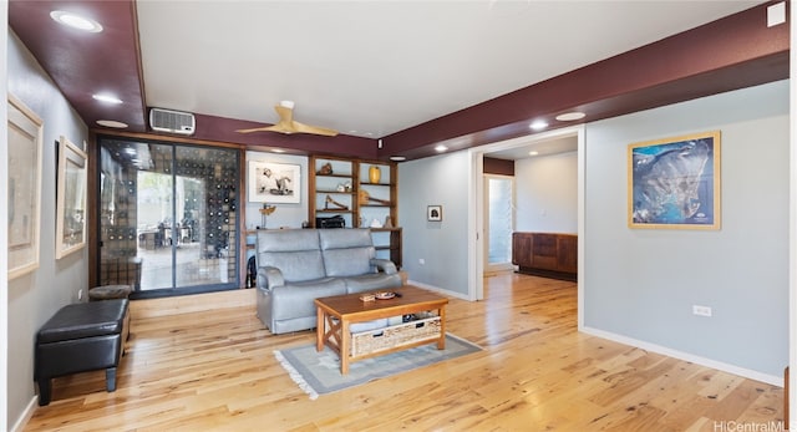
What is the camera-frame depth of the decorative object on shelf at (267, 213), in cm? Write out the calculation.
Edge pixels: (274, 205), (261, 228)
Physical size parallel to the image plane ≈ 36.8 cm
Size in the image = √((274 - 261)² + (228 - 205)²) = 26 px
Focal length ≈ 370 px
Distance from the camera = focal length × physical size / size in the image = 370 × 36.8 / 26 = 523.7 cm
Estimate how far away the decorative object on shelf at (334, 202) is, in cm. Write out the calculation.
Edge pixels: (324, 205), (348, 206)
Physical size parallel to the image plane ≈ 37.5 cm
Size in the image = √((348 - 324)² + (206 - 205)²) = 24 px
Distance from the camera = focal length × physical size / size in the image = 370 × 37.5 / 24 = 578.1 cm
